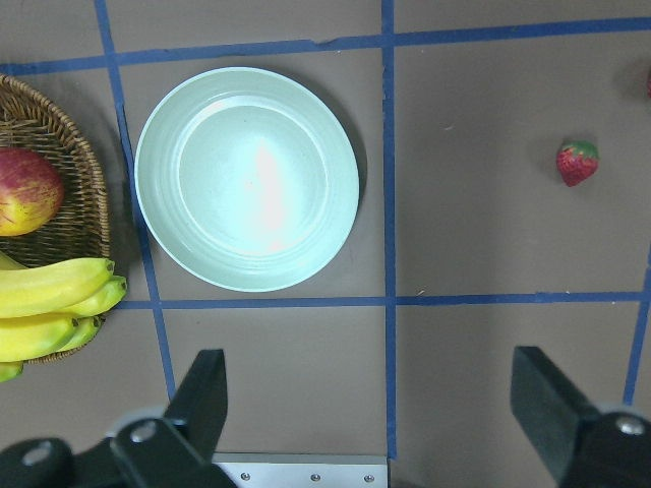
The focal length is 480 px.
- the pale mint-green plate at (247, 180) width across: 195 mm.
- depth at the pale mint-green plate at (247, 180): 429 mm.
